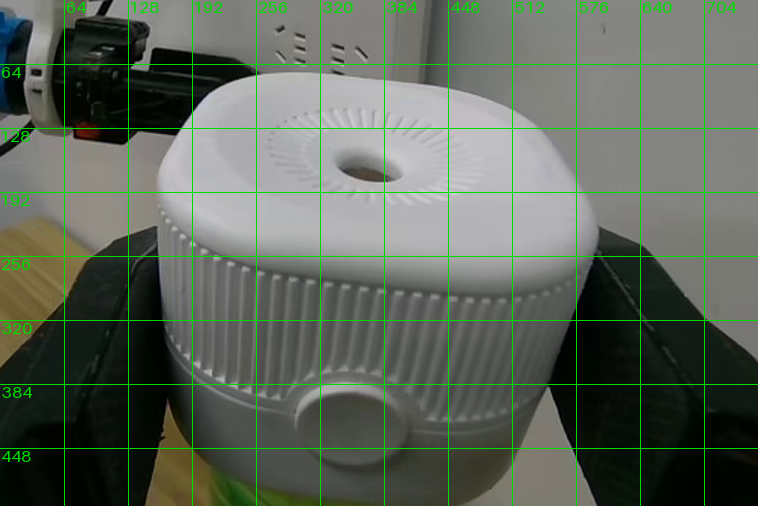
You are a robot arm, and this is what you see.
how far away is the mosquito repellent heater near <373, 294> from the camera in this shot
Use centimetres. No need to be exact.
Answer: approx. 6 centimetres
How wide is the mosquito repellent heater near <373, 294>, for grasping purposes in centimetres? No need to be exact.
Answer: approx. 5 centimetres
